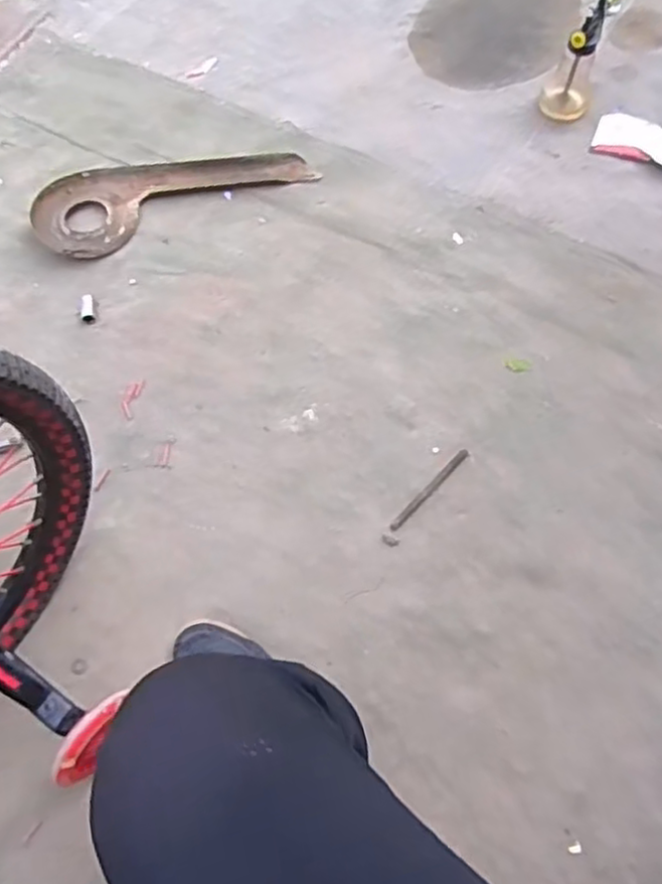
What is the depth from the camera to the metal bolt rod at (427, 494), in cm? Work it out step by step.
Edge pixels: (467, 450), (389, 531)
Physical span across the line of sight: about 14.3 cm
Apparent span = sqrt((467 - 389)^2 + (531 - 450)^2) = 112 px
Focal length: about 690 px
Depth = focal length * physical span / apparent span = 690 * 14.3 / 112 = 88.1 cm
